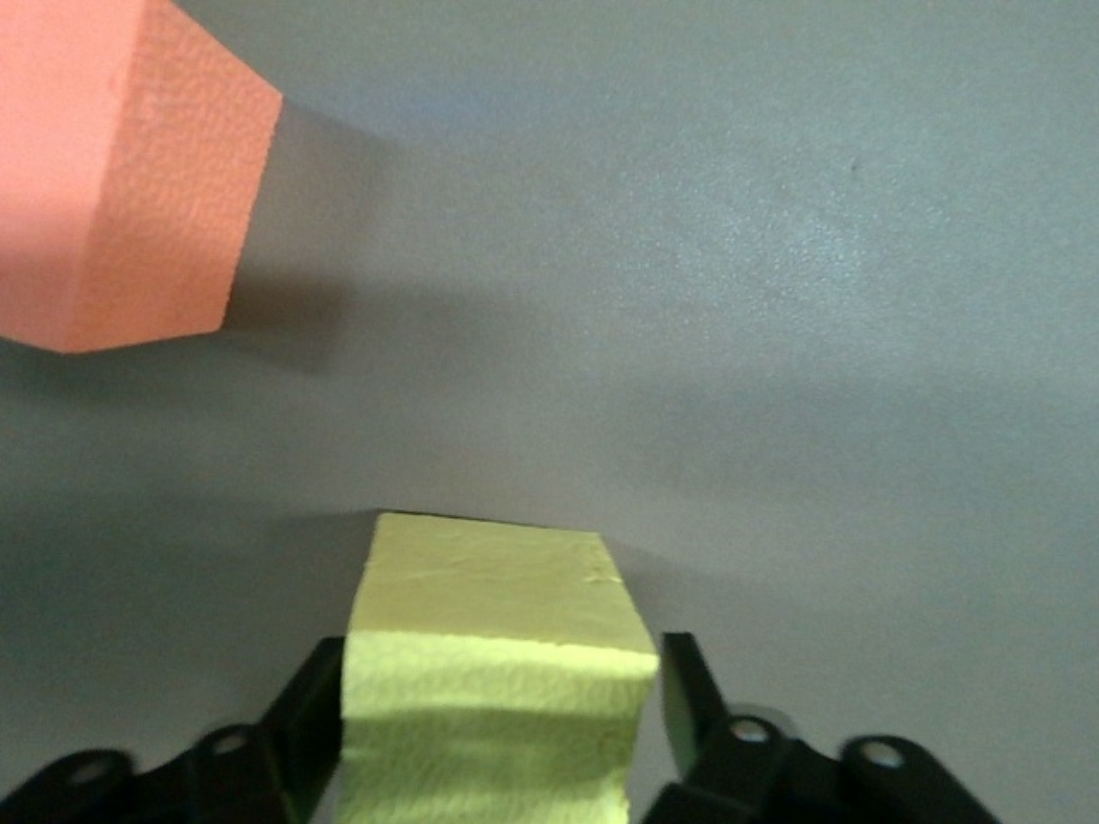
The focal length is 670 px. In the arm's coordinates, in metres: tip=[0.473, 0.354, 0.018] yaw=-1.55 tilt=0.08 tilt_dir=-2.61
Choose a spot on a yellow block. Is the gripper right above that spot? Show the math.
Yellow block: at (498, 661)
Spot straight below the gripper: (509, 656)
Gap right in the image ≈ 0.000 m
Gap up in the image ≈ 0.025 m
Image right, in the arm's axes = (cos(yaw), sin(yaw)) = (cos(-1.55), sin(-1.55)) = (0.021, -1.000)
Image up, in the arm's axes = (-sin(yaw), cos(yaw)) = (1.000, 0.021)
Move = gap right × image right + gap up × image up = 0.000 × (0.021, -1.000) + 0.025 × (1.000, 0.021) = (0.025, 0.001) m
New position = tip + move = (0.473, 0.354) + (0.025, 0.001) = (0.498, 0.355) m
Length of the move = √(0.025² + 0.001²) = 0.025 m
Lined up (within 0.02 m)? 0.025 ≥ 0.02, so no
